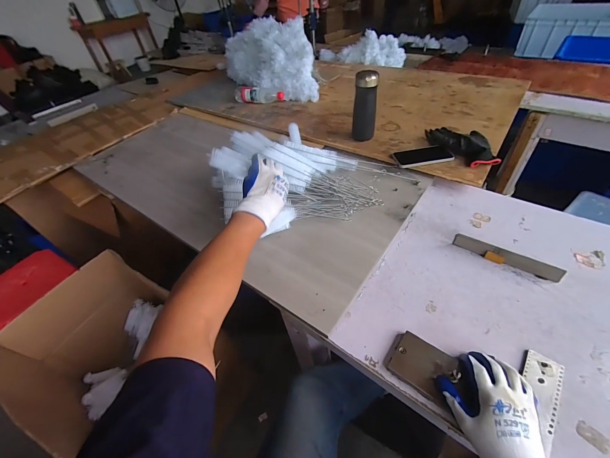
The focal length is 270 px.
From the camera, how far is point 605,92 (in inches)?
41.65

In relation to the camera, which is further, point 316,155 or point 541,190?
point 541,190

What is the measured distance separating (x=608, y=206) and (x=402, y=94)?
1.169m

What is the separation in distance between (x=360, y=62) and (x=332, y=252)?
4.344ft

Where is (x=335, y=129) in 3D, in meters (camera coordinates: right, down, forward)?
(0.115, -0.369, 1.013)

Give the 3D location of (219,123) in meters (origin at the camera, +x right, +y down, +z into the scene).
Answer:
(-0.362, -0.448, 1.164)

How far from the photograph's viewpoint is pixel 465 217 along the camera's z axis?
702 mm

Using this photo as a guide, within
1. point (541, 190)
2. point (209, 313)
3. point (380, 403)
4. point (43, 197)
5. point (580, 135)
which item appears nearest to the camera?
point (209, 313)

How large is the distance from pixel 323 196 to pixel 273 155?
0.166 meters

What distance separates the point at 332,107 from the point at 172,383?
3.693 feet

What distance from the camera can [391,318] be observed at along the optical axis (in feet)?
1.765

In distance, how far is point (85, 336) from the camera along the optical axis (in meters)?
1.057

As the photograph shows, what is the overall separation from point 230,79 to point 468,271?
4.840 ft

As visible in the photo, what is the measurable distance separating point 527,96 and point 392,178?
856 mm

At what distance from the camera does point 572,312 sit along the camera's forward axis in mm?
514

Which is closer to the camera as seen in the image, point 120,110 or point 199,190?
point 199,190

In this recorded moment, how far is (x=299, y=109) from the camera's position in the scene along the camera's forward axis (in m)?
1.157

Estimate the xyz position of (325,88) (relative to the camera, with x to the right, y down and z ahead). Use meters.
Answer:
(0.098, -0.663, 1.292)

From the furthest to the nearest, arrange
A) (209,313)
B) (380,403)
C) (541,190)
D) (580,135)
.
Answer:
(541,190) → (580,135) → (380,403) → (209,313)

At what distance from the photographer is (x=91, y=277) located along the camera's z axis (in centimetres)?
101.2

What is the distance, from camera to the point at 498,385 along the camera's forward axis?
0.395 meters

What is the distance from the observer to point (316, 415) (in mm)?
521

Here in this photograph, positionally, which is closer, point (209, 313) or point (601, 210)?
point (209, 313)
